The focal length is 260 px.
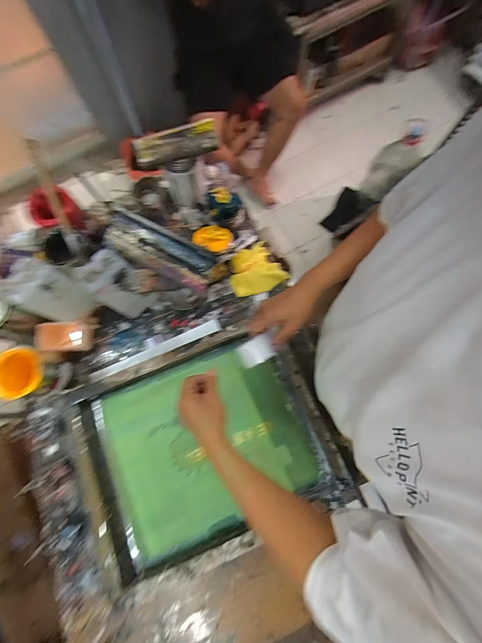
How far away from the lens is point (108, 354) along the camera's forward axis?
705 mm

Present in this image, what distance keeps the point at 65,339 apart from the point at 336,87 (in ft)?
9.045

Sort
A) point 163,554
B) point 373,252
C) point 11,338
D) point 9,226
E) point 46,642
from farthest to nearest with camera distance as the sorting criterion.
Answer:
point 9,226 > point 46,642 > point 11,338 > point 163,554 > point 373,252

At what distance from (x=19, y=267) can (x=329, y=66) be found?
100.89 inches

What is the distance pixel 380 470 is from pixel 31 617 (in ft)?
6.270

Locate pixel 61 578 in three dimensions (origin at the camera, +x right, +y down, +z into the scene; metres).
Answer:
(-0.392, 0.560, 0.576)

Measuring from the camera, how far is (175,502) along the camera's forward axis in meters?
0.606

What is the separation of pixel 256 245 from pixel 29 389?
643mm

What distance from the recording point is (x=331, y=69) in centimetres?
200.8

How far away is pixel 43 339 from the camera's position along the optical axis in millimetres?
632

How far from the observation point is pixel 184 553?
0.577 meters

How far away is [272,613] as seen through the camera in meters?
0.556

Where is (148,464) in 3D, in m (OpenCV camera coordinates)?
(-0.218, 0.337, 0.621)

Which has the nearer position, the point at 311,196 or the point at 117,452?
the point at 117,452

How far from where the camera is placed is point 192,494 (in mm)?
614

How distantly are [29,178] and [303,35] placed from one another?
2047mm

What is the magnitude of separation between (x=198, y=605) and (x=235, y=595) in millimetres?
82

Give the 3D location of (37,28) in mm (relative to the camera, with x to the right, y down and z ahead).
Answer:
(-1055, -1517, 1371)

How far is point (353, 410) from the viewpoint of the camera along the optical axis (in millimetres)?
329

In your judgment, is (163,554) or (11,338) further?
(11,338)

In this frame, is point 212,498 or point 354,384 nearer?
point 354,384

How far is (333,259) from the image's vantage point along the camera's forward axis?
0.447 m

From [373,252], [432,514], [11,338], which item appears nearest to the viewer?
[432,514]
